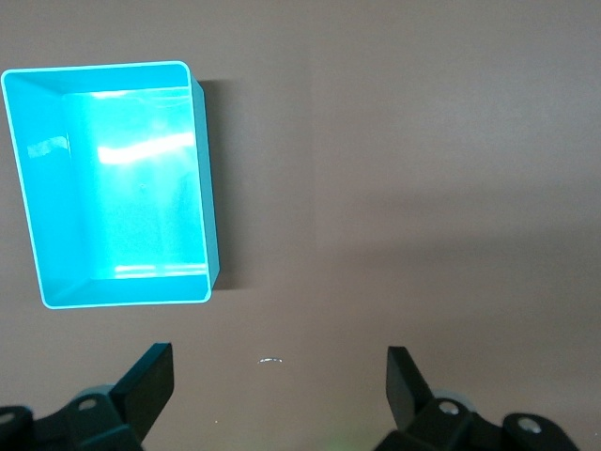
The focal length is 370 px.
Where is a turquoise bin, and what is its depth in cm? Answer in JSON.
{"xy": [111, 145], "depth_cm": 57.2}
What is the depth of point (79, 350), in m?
0.635
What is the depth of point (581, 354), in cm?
64.2
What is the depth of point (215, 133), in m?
0.569
